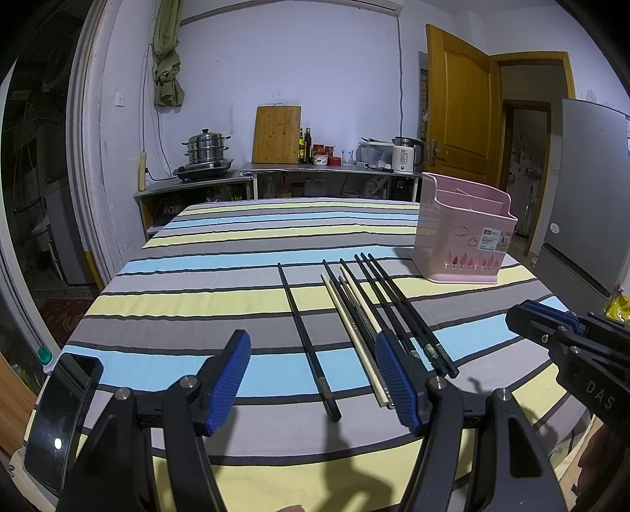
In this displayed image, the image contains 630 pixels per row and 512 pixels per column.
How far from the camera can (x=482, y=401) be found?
6.2cm

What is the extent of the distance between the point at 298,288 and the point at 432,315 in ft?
0.53

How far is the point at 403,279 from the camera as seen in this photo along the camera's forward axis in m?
0.31

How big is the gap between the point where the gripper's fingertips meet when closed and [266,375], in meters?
0.08

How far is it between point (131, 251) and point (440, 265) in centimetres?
148.5

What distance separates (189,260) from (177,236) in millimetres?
127

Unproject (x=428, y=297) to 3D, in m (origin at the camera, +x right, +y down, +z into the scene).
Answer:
(0.146, 0.034, 0.277)

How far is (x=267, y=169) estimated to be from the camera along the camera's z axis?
4.034 ft

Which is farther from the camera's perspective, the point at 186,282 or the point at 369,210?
the point at 369,210

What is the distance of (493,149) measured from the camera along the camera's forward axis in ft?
4.59

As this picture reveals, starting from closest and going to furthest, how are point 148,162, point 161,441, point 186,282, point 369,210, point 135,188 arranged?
point 161,441 → point 186,282 → point 369,210 → point 135,188 → point 148,162

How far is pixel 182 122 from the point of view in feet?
4.39

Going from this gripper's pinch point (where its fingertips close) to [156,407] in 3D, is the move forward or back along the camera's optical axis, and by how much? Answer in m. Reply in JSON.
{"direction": "back", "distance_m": 0.071}

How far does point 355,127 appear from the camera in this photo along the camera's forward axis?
61.30 inches

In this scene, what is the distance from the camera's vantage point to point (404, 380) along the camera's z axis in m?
0.08

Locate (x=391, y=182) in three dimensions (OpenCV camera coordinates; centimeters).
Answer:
(58.7, -64.5, 164.3)

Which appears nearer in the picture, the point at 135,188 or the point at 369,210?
the point at 369,210

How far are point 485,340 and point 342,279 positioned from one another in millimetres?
195

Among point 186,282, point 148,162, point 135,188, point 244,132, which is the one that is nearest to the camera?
point 186,282

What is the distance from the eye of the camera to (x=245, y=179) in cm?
120.4

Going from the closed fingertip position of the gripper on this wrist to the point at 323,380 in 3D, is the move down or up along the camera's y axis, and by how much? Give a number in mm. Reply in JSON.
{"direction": "down", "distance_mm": 53}

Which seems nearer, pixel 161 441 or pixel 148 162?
pixel 161 441

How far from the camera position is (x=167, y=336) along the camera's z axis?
21.1 centimetres

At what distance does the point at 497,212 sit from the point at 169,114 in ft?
6.44

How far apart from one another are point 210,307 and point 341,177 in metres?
1.61

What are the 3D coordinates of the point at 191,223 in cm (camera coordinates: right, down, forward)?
(-27.9, -11.0, 50.8)

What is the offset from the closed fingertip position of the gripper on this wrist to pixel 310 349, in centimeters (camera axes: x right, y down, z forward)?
(-0.1, 3.6, 8.0)
